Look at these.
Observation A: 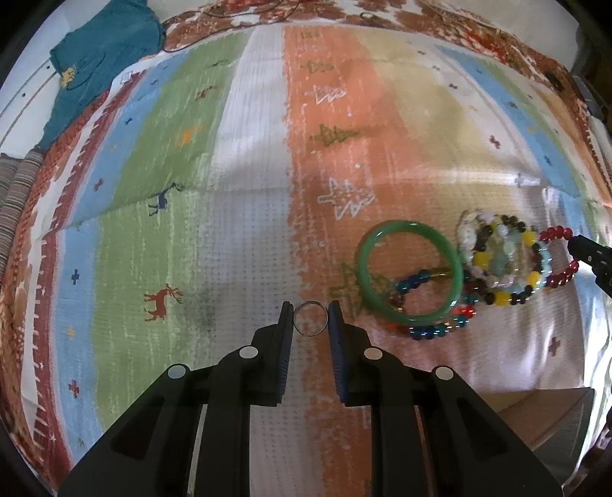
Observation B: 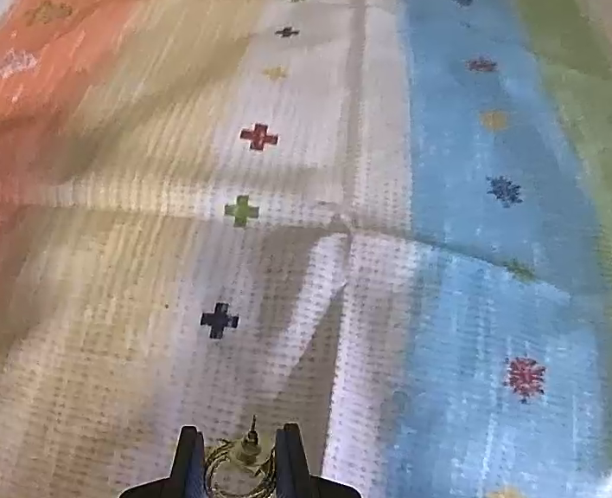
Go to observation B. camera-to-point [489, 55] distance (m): 0.374
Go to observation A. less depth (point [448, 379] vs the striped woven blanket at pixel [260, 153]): point [448, 379]
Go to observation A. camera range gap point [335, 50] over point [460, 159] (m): 0.072
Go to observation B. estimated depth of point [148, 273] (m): 0.236
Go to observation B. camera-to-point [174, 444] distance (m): 0.194
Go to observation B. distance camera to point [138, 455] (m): 0.190
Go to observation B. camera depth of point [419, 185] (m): 0.282
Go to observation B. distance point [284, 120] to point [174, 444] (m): 0.187
